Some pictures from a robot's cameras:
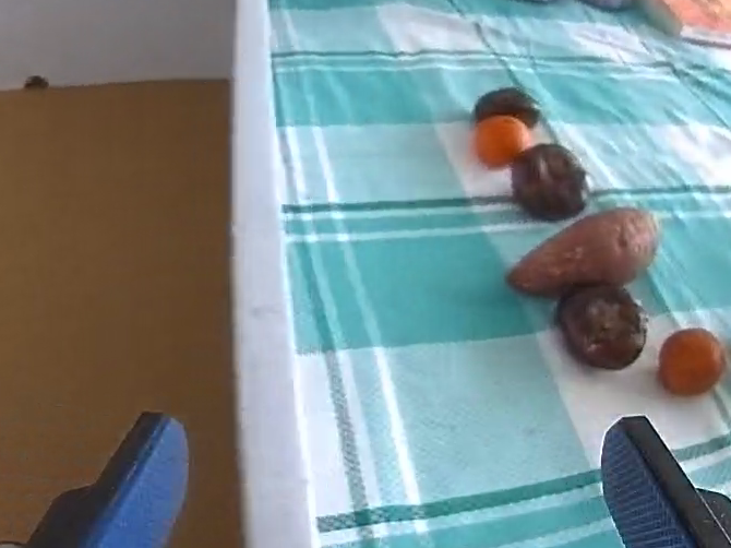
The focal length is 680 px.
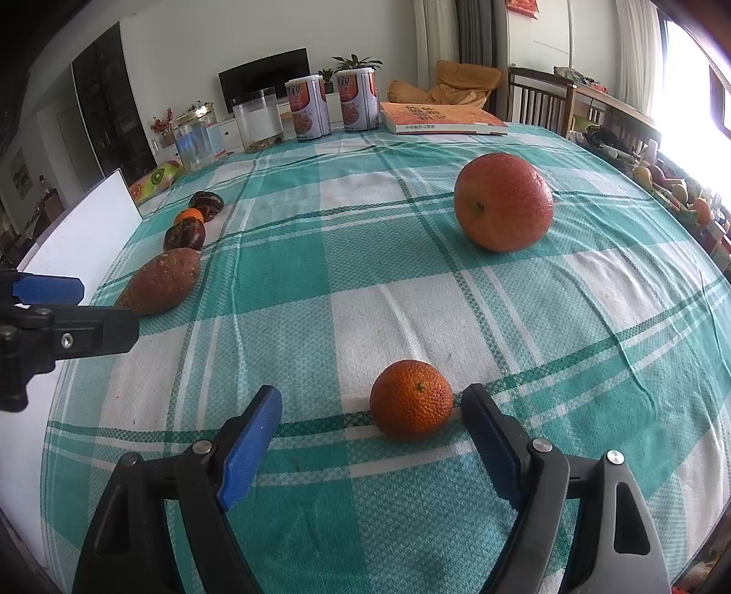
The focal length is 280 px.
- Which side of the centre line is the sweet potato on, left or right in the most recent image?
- left
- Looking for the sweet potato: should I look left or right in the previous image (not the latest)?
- right
